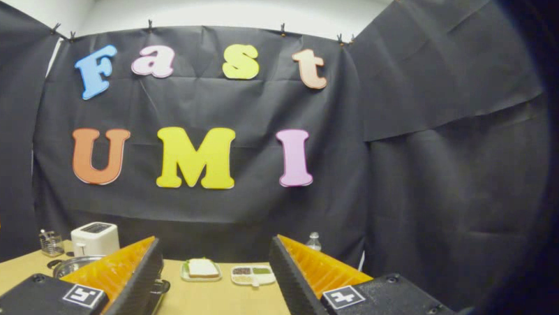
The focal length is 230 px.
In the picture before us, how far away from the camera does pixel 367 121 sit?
3.918 feet

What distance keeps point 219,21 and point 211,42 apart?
1.258 ft

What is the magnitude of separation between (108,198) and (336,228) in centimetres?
113.1

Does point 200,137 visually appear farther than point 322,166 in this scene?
No

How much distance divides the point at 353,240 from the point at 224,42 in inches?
57.07

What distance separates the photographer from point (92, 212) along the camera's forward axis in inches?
29.14

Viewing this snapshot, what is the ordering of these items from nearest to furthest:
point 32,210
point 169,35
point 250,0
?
point 32,210 → point 169,35 → point 250,0

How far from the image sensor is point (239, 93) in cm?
109.4

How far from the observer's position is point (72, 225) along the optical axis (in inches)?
26.71

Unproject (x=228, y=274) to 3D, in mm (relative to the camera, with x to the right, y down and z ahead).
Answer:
(-157, 497, 718)

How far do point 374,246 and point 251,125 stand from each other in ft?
3.10

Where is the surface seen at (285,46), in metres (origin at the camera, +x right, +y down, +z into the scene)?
(0.085, -0.780, 1.264)

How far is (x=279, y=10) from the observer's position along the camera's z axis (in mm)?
1512

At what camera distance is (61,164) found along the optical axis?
0.69 m

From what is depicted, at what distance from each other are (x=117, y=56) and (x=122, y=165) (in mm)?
714

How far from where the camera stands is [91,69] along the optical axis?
791 mm

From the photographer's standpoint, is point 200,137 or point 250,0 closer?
point 200,137

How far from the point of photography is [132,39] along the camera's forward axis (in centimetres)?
92.1

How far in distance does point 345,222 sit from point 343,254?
204 millimetres

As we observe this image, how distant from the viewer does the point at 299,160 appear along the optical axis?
110.8 cm

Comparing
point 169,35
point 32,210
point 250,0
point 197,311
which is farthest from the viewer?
point 250,0

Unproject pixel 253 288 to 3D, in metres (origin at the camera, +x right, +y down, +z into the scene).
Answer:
(-0.051, 0.496, 0.634)

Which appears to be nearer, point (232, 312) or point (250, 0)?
point (232, 312)
